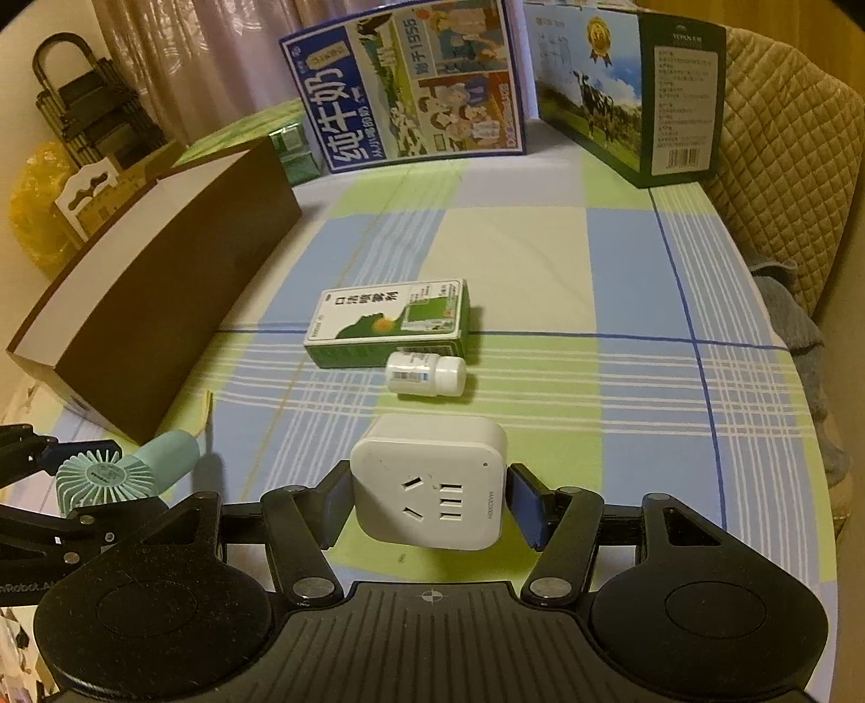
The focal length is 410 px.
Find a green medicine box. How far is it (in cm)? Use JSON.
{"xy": [390, 322], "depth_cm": 27.5}
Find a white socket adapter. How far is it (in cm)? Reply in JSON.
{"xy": [430, 490], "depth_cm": 12.6}
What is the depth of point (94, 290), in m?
0.392
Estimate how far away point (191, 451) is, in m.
0.245
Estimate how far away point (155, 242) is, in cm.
27.4
